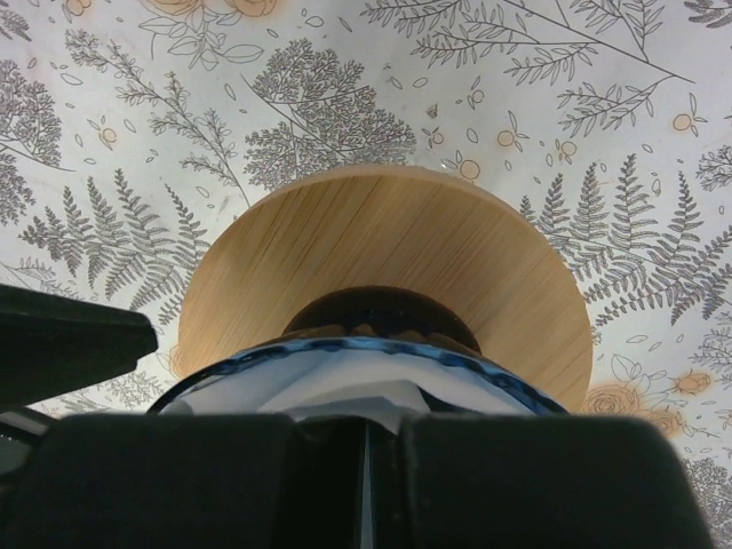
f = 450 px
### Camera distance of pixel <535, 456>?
3.1 cm

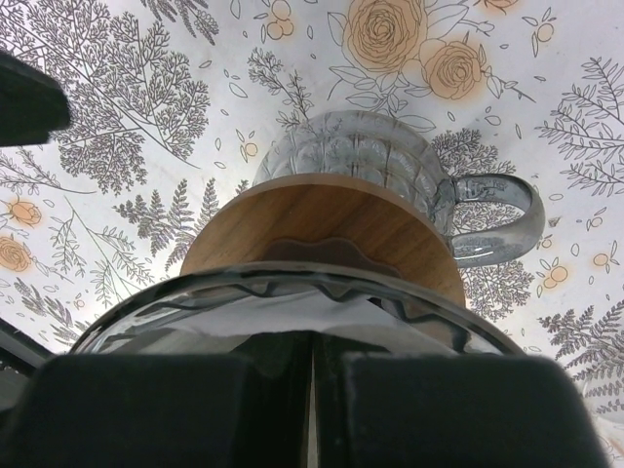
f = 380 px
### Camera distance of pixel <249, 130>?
21.4 cm

